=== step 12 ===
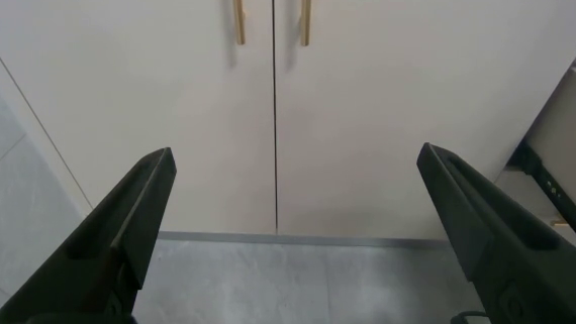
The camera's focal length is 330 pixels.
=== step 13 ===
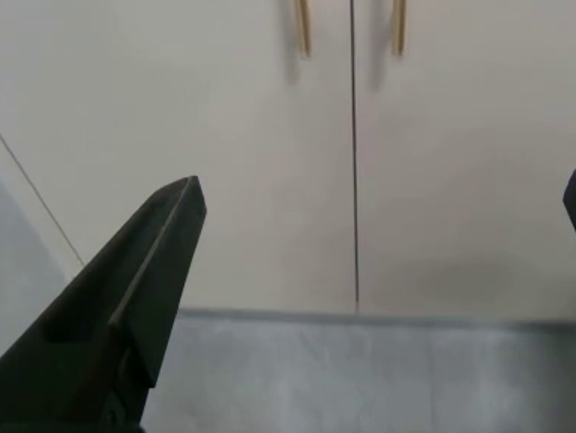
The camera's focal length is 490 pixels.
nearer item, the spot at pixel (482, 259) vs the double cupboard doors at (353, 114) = The double cupboard doors at (353, 114)
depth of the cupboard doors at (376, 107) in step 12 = 49.7 centimeters
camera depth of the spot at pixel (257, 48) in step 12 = 43.1 centimeters
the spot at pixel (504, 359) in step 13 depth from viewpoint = 75.1 centimeters
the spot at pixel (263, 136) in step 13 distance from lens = 51.3 centimeters
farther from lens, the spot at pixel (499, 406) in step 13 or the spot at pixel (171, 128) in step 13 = The spot at pixel (499, 406) in step 13
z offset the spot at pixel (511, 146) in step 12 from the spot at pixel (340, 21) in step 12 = 14.3 centimeters
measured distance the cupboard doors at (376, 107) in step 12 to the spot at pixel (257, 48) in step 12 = 19.5 centimeters
